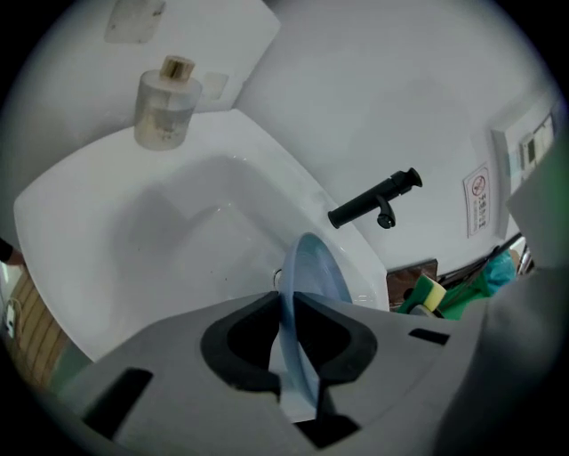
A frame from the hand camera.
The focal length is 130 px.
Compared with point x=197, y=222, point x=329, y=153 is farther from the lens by 3.3 in.
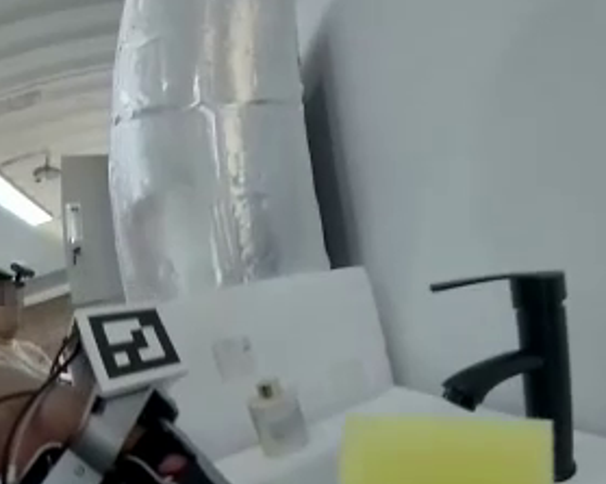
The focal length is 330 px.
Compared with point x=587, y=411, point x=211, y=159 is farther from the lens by 17.1 in.
